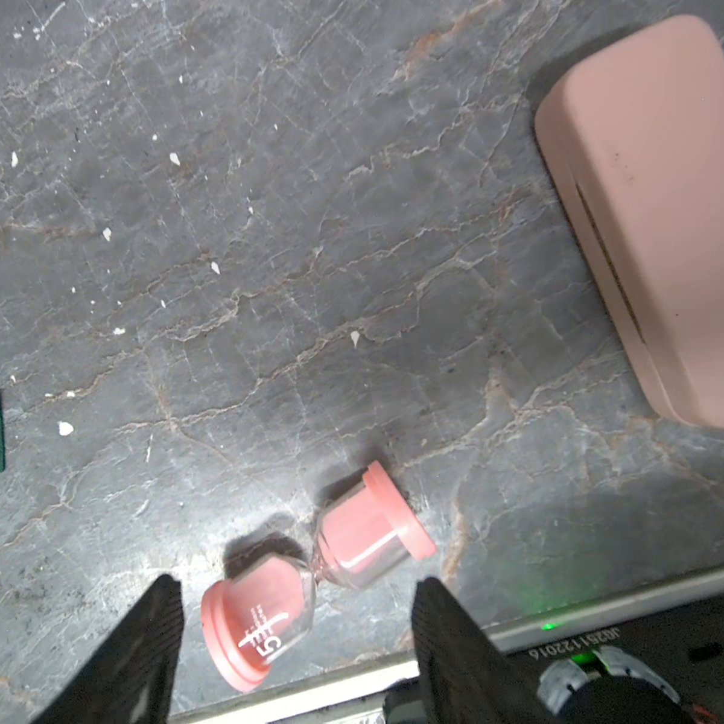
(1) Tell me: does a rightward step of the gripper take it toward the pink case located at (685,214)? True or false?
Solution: True.
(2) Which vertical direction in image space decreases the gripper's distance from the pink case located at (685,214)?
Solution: up
